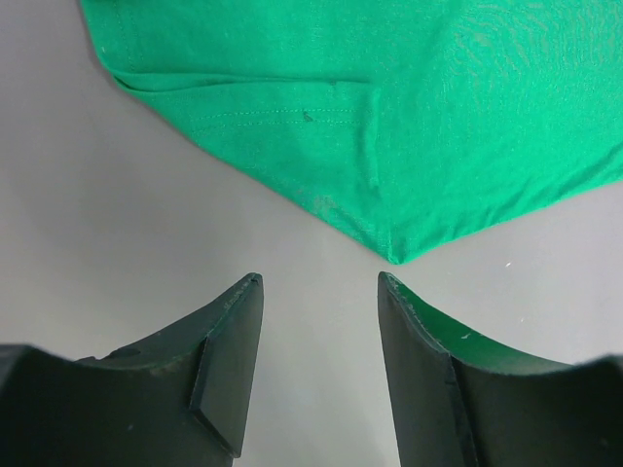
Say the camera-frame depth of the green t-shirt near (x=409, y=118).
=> 223 millimeters
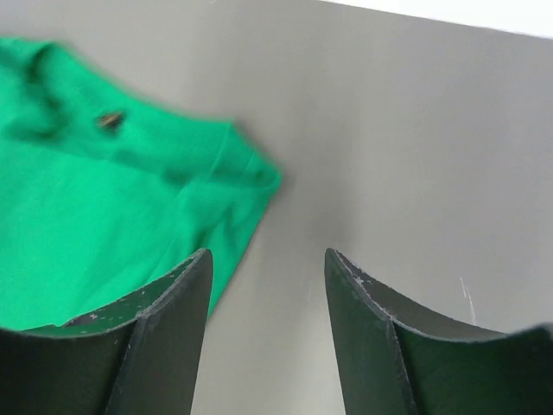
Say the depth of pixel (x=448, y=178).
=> 203 millimeters
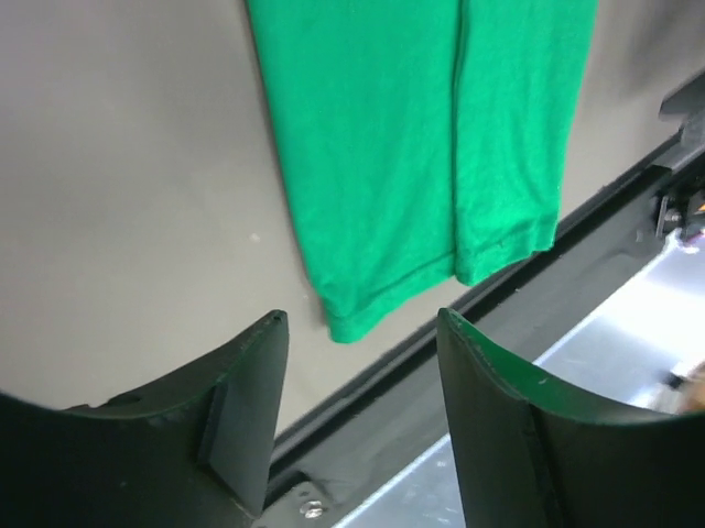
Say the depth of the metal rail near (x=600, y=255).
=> 411 millimeters
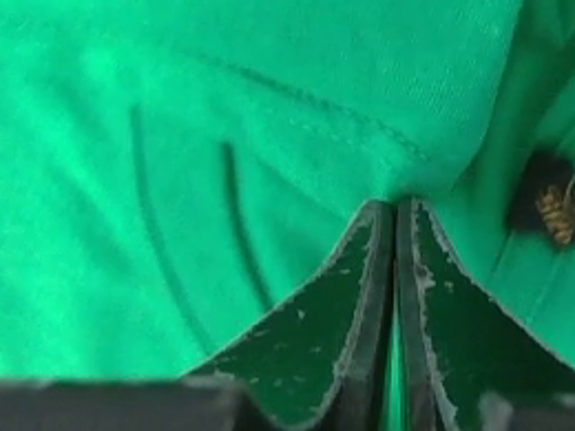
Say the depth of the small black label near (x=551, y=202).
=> 146 millimeters
